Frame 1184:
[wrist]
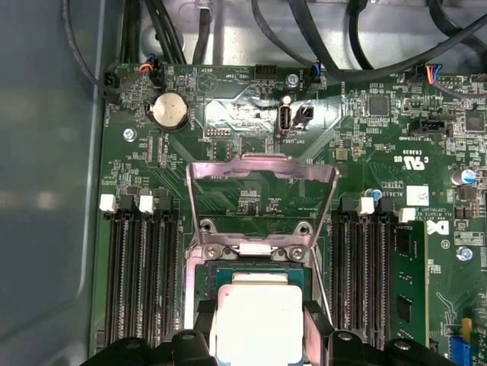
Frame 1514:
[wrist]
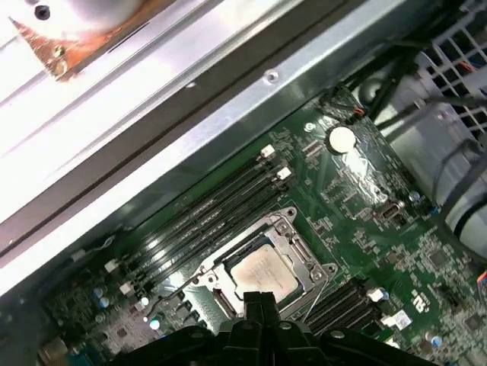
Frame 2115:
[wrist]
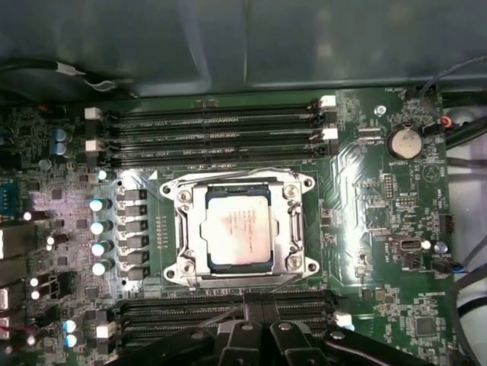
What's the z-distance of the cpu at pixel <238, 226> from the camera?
19.4 centimetres
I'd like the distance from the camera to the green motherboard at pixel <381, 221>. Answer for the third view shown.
20.2 centimetres
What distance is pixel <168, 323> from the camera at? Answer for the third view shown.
19.7 centimetres
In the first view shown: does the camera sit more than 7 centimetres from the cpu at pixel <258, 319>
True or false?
true
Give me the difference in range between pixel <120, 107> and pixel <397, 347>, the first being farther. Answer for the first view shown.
7.6 centimetres
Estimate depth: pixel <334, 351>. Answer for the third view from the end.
9.7 centimetres
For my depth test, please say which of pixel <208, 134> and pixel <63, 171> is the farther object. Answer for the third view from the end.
pixel <208, 134>
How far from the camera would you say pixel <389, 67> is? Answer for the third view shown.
17.7 centimetres
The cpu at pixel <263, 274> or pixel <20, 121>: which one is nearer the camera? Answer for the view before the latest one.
the cpu at pixel <263, 274>
